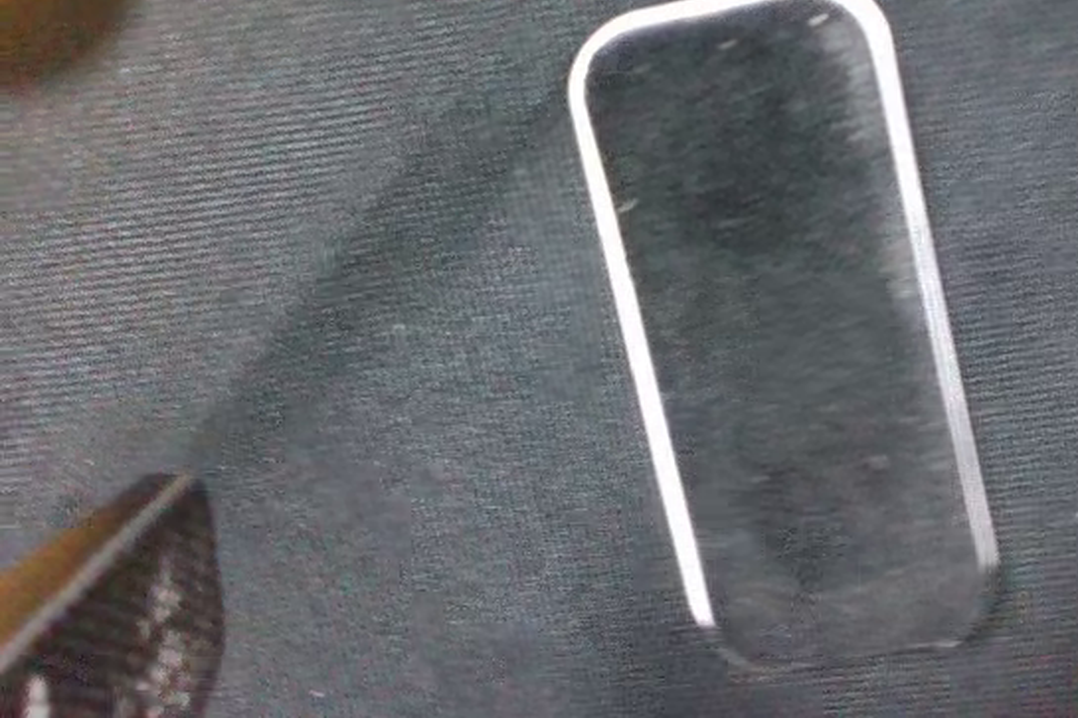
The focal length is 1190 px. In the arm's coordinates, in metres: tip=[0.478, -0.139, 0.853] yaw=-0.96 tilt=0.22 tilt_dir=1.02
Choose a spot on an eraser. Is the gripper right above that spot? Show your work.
Eraser: at (782, 315)
Spot straight below the gripper: (702, 297)
Error right in the image ~ 0.016 m
Error up in the image ~ -0.004 m
Image right, in the arm's axes = (cos(yaw), sin(yaw)) = (cos(-0.96), sin(-0.96)) = (0.574, -0.819)
Image up, in the arm's axes = (-sin(yaw), cos(yaw)) = (0.819, 0.574)
Move = error right * image right + error up * image up = 0.016 * (0.574, -0.819) + (-0.004) * (0.819, 0.574) = (0.006, -0.015) m
Goal = tip + move = (0.478, -0.139) + (0.006, -0.015) = (0.484, -0.154) m
Distance to move = sqrt(0.006**2 + (-0.015)**2) = 0.016 m
Lined up (within 0.02 m)? 0.016 < 0.02, so yes
